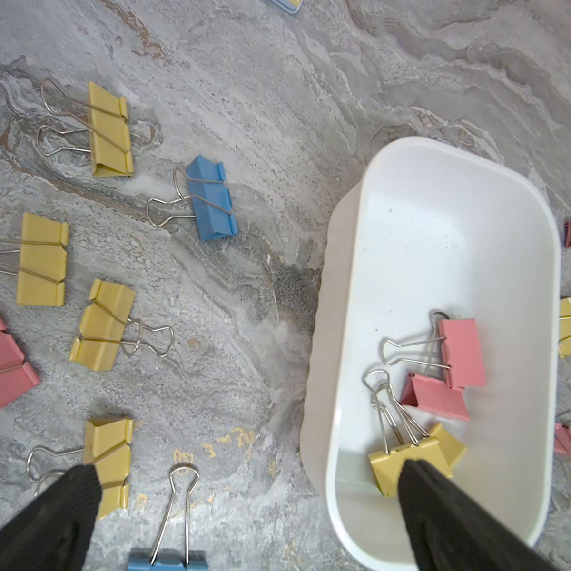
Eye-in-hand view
<question>Side of the storage box located at <438, 232> with respect to the end effector: left or right? Reply in plain English.</question>
<answer>The side of the gripper that the storage box located at <438, 232> is on is the right.</answer>
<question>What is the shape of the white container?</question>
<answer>Rectangular with rounded corners</answer>
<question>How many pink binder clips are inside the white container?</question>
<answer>Two</answer>
<question>Relative to the claw's center line in the wrist camera, how far up or down is the storage box located at <438, 232>? Reply in plain English.</question>
<answer>Measured in the wrist cam image, the storage box located at <438, 232>'s vertical distance from the end effector's aim line is 0.6 cm up.</answer>
<question>is the yellow clip located at <388, 464> on the gripper's right side</question>
<answer>Yes</answer>
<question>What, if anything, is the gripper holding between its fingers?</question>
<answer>Nothing</answer>
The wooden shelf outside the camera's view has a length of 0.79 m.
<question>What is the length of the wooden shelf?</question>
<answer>0.79 m</answer>
